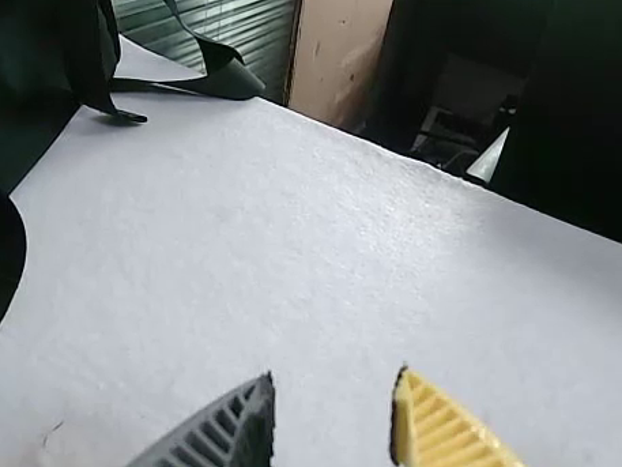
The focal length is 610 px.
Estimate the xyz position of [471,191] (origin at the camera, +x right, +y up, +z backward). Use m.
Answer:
(0.126, 0.033, -0.481)

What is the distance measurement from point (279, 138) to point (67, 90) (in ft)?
0.520

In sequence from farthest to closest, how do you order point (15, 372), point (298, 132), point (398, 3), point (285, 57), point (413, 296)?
point (398, 3) → point (285, 57) → point (298, 132) → point (413, 296) → point (15, 372)

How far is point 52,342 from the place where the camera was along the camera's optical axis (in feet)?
0.982

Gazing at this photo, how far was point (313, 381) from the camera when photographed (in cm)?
30.7

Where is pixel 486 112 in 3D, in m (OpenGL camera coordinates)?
(0.449, 0.309, -1.580)

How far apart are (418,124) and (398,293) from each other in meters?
1.348

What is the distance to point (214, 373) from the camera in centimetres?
30.1

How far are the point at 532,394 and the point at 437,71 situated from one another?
4.459ft

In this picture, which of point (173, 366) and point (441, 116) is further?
point (441, 116)

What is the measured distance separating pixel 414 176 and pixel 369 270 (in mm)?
130

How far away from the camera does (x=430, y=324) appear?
1.163ft

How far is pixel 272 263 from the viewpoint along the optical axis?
374 millimetres

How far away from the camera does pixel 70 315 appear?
0.314 meters

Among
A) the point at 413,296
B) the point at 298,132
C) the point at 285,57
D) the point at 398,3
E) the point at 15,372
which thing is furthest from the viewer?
the point at 398,3

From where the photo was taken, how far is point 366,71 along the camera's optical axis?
1324 millimetres

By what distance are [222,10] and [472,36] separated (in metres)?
0.846

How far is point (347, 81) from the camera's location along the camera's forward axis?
125.6 centimetres

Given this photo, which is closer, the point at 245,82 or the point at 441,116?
the point at 245,82

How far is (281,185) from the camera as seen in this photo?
0.442 meters

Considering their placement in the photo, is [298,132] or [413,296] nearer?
[413,296]

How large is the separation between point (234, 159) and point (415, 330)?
19.3 cm

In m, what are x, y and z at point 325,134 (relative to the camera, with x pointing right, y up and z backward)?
(0.012, 0.082, -0.513)
